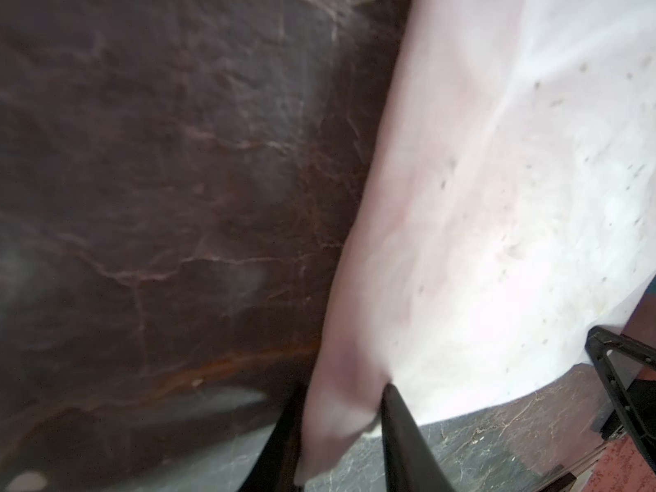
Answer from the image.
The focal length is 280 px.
Prompt: i need the depth for the cloth at pixel (509, 213)
Report lengths in cm. Answer in a sentence.
Response: In camera coordinates, the cloth at pixel (509, 213) has a depth of 7.6 cm.

Prompt: What depth would a depth sensor at the camera report for the spot at pixel (264, 422) (cm)? Answer in a sentence.
Response: In camera coordinates, the spot at pixel (264, 422) has a depth of 9.5 cm.

Prompt: Tell me how far into the scene the spot at pixel (188, 52) sits, measured from the camera. Report lengths in cm. Answer in a sentence.
Response: The camera is separated from the spot at pixel (188, 52) by 5.3 cm.

Prompt: What's the length of the vector from the spot at pixel (500, 199) to the cloth at pixel (509, 213) (cm)? Answer in a sentence.
Response: Measured in 3D, the distance from the spot at pixel (500, 199) to the cloth at pixel (509, 213) is 0.7 cm.

Prompt: Distance between the spot at pixel (188, 52) and the spot at pixel (264, 422) please
Report lengths in cm. Answer in a sentence.
Response: The vector from the spot at pixel (188, 52) to the spot at pixel (264, 422) has a length of 9.9 cm.

Prompt: Pick the nearer of the spot at pixel (500, 199) and the spot at pixel (242, 451). Answer in a sentence.
Response: Of the spot at pixel (500, 199) and the spot at pixel (242, 451), the one in front from the camera's view is the spot at pixel (500, 199).

Prompt: What depth would a depth sensor at the camera report for the spot at pixel (211, 242) (cm)? Answer in a sentence.
Response: Seen from the camera, the spot at pixel (211, 242) lies at a depth of 6.7 cm.

Prompt: Estimate how far from the lens the spot at pixel (175, 39) is. Report lengths in cm. Answer in a sentence.
Response: The depth of the spot at pixel (175, 39) is 5.2 cm.

